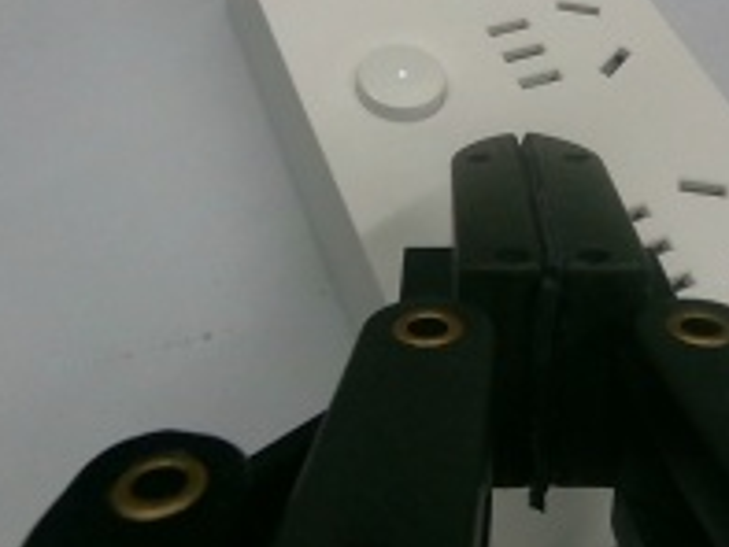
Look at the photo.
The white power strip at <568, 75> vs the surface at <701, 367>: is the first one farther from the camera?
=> Yes.
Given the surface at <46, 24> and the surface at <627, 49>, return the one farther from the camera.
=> The surface at <46, 24>.
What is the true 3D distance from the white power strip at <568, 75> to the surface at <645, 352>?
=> 0.074 m.
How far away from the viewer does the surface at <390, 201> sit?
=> 0.121 m.
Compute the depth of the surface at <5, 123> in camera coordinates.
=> 0.173 m.
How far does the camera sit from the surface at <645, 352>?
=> 0.073 m.
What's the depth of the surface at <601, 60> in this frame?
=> 0.135 m.
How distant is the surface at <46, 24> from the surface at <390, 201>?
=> 0.110 m.
